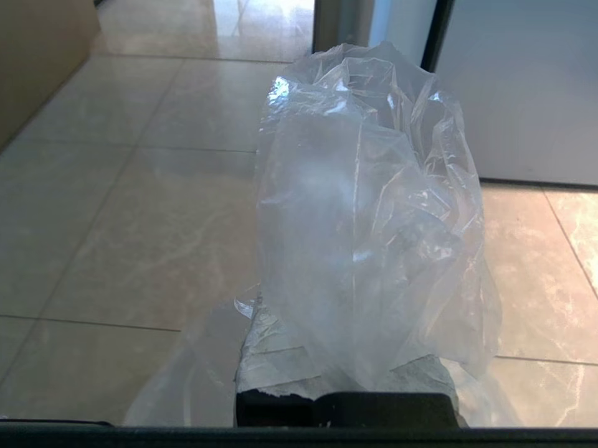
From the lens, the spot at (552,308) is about 88.3 cm away.
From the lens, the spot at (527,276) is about 93.9 cm away.
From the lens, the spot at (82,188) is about 109.1 cm away.
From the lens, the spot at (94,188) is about 109.3 cm away.
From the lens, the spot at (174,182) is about 112.5 cm away.
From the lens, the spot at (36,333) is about 79.2 cm away.
